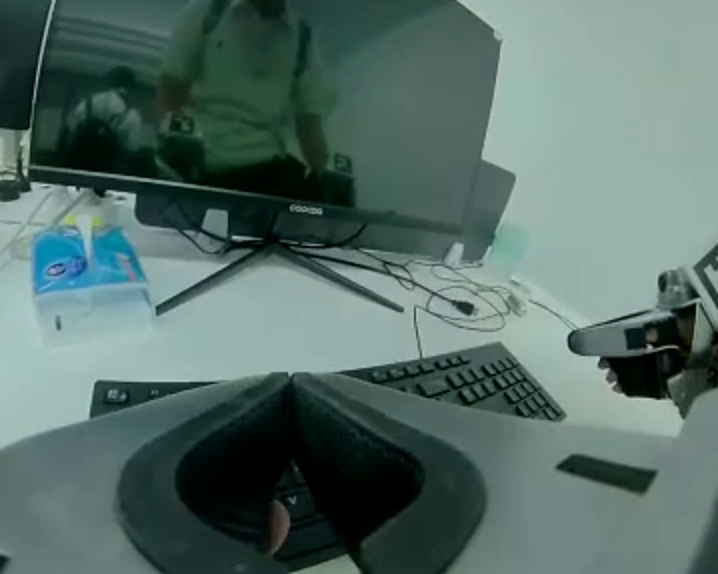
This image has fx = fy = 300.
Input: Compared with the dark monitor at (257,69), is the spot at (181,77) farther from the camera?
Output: no
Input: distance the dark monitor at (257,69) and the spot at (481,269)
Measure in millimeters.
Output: 702 mm
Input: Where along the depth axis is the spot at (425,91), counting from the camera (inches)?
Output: 14.5 in
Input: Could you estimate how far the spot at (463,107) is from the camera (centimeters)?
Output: 41.9 cm
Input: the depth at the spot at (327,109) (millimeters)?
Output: 302 mm
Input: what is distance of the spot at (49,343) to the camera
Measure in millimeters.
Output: 163 mm
